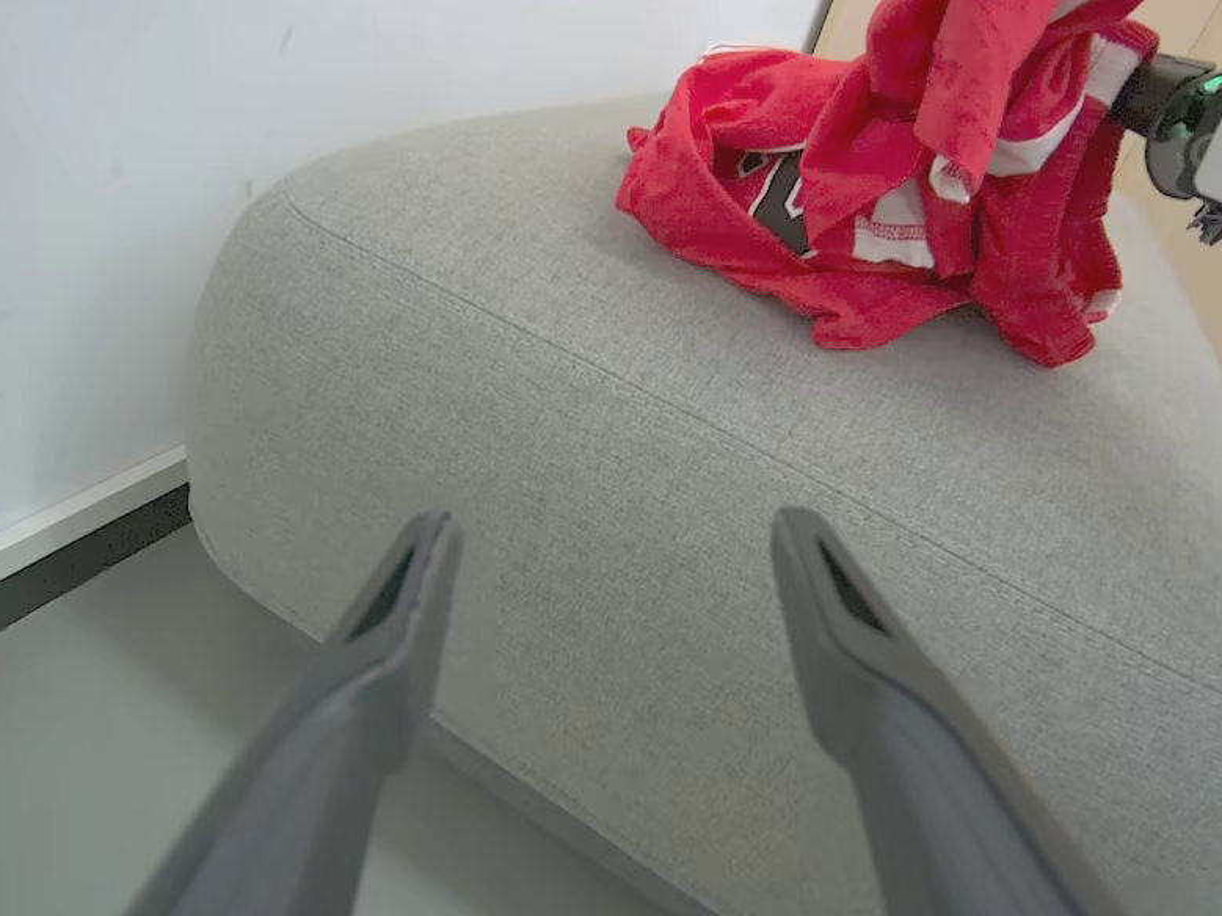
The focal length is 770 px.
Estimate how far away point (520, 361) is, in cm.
31.7
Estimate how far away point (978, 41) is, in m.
0.236
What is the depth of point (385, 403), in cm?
33.4
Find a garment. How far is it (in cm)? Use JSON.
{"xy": [885, 182], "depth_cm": 28.9}
